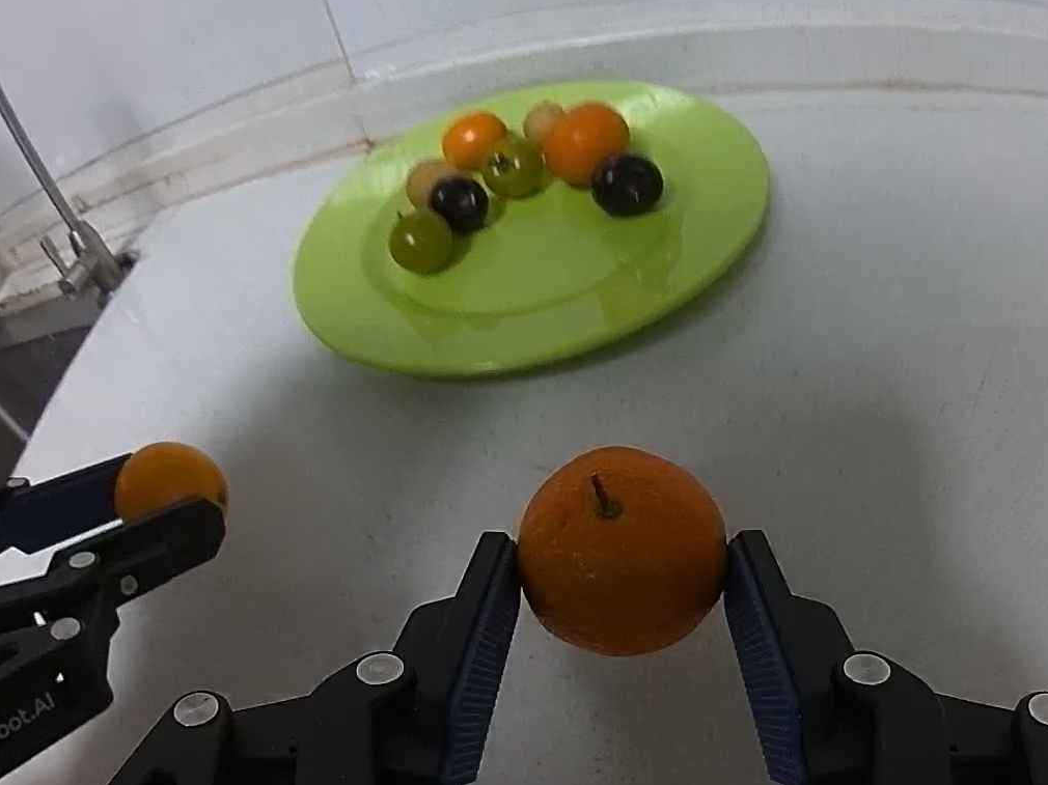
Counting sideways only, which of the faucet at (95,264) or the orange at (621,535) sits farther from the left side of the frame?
the orange
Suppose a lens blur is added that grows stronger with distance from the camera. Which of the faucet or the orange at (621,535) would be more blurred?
the faucet
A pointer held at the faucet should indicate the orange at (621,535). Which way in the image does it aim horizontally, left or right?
right
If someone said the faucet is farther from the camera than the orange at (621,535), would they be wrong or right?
right
